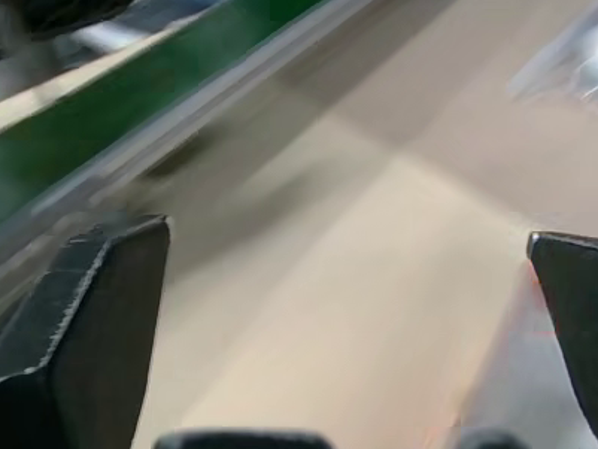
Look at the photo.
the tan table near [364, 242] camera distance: 0.337 meters
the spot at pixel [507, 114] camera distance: 0.406 meters
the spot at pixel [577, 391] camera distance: 0.090 meters
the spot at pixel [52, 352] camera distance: 0.062 meters
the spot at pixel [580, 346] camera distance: 0.090 meters
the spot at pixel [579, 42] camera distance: 0.415 meters
